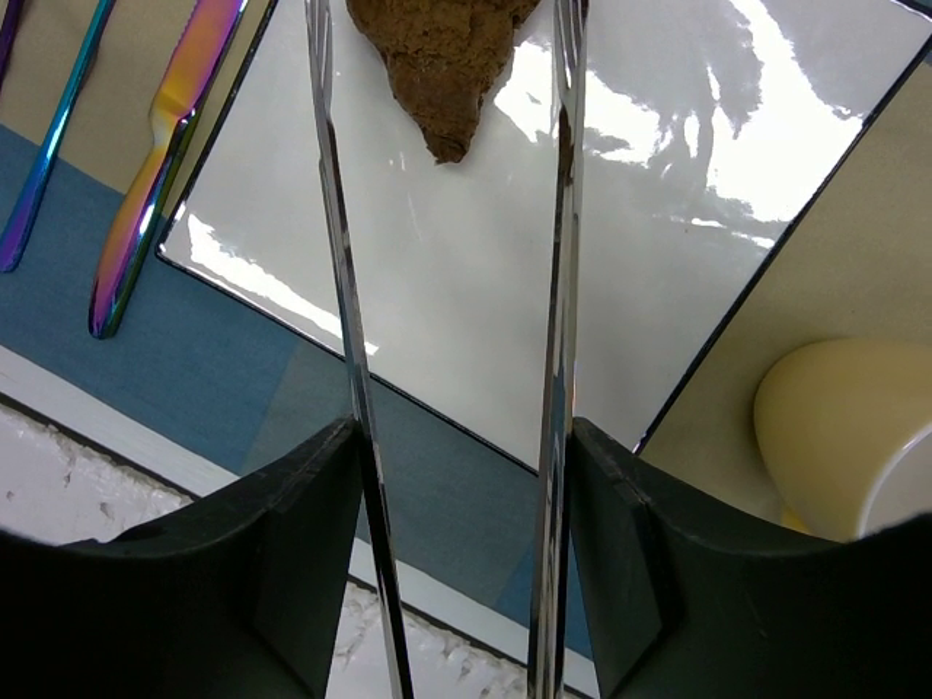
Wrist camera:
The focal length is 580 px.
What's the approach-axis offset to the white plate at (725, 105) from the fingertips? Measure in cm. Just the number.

12.4

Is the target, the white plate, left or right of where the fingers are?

right

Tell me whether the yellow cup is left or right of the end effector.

right

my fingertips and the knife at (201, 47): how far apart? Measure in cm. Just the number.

19.6

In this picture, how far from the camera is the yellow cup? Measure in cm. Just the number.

18.0

